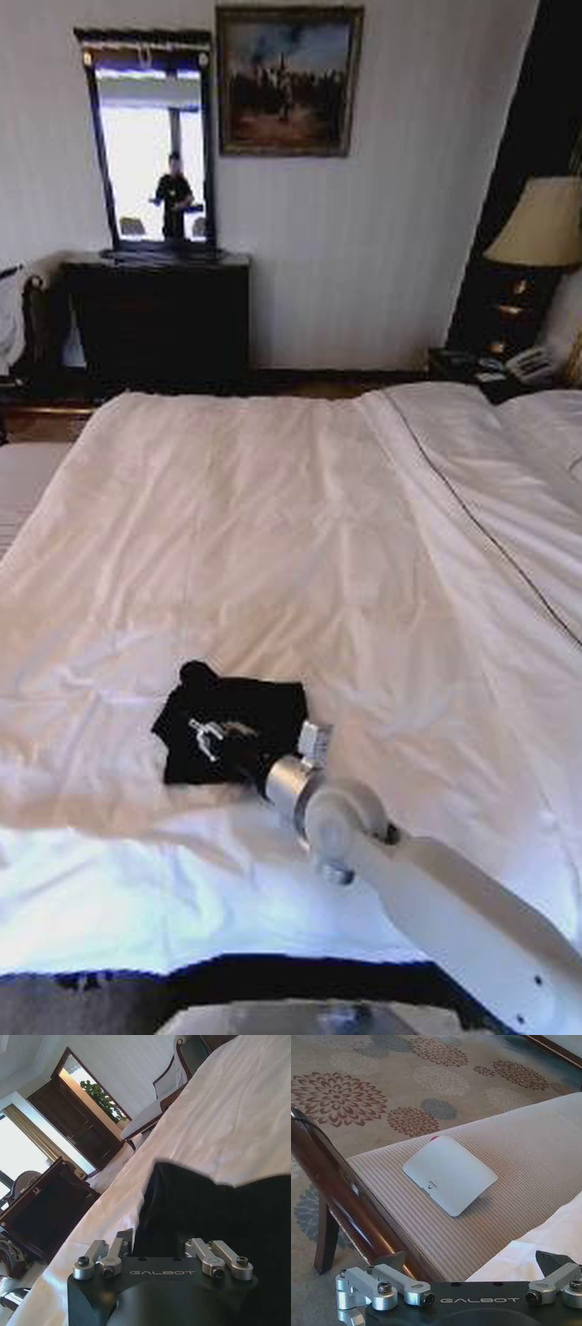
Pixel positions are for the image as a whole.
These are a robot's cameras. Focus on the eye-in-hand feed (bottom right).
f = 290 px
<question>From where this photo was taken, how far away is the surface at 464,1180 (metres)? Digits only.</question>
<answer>0.661</answer>
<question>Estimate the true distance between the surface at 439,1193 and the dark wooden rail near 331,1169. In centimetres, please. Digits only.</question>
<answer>25.7</answer>
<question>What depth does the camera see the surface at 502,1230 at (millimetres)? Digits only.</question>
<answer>646</answer>
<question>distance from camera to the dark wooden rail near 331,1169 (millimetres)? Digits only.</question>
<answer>476</answer>
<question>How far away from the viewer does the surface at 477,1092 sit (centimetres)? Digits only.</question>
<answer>215.3</answer>
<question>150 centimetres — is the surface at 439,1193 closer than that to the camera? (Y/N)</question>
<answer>Y</answer>
